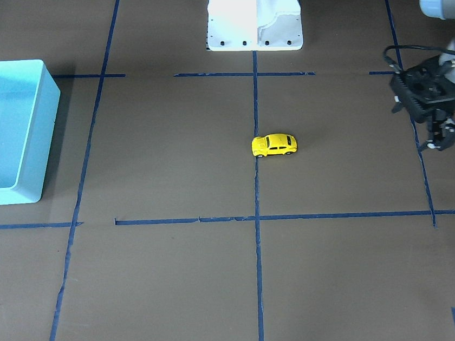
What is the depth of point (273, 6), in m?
1.02
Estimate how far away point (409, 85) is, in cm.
54.4
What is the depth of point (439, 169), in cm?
90.2
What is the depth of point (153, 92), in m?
0.96
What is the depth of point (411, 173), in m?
0.89
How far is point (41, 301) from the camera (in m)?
0.74
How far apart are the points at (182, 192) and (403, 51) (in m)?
0.72
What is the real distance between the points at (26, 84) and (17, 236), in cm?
38.6
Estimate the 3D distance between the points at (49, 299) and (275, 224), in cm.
47.8
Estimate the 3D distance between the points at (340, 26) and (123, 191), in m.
0.74
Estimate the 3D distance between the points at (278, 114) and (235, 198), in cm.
24.7
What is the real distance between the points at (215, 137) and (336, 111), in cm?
31.5
